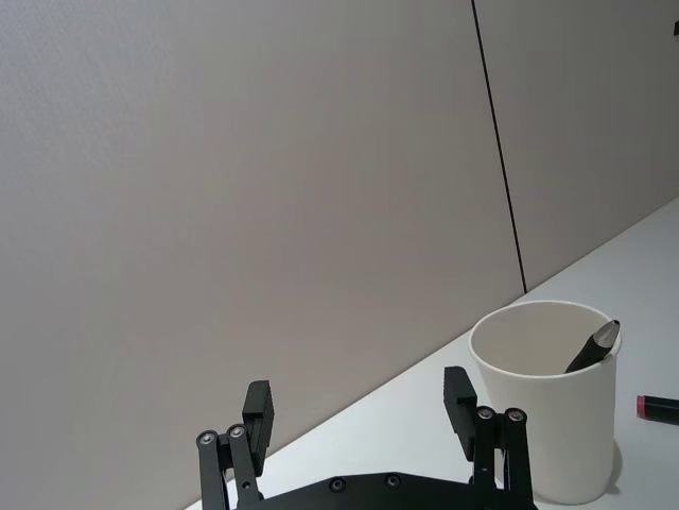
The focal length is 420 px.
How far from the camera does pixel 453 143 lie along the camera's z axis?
0.452 meters

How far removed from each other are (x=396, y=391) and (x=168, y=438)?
0.221 meters

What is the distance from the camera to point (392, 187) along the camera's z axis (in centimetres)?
42.3

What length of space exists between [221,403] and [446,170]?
0.322 meters

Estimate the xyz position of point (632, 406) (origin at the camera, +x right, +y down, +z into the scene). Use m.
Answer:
(0.232, 0.125, 0.329)

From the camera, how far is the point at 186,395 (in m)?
0.350

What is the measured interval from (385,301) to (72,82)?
1.066 ft

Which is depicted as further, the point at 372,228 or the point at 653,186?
the point at 653,186

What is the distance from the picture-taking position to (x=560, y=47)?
507 millimetres

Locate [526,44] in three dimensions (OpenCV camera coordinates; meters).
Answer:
(0.216, -0.238, 0.482)

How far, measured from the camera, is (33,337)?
29.3 cm

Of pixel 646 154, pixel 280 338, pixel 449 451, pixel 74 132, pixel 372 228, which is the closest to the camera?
pixel 74 132

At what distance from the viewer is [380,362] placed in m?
0.445

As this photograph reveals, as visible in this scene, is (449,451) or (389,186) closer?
(449,451)

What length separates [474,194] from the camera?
1.561ft

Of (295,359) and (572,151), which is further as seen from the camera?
(572,151)

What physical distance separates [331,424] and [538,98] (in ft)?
1.456

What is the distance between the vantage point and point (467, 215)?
0.474 meters

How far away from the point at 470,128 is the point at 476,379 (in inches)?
10.55

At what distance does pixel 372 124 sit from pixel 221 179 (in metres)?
0.155

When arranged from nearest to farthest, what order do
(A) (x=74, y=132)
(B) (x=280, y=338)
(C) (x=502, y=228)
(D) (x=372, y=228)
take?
1. (A) (x=74, y=132)
2. (B) (x=280, y=338)
3. (D) (x=372, y=228)
4. (C) (x=502, y=228)

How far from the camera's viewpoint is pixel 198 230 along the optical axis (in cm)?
33.9

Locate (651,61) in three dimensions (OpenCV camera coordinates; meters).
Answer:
(0.444, -0.268, 0.592)
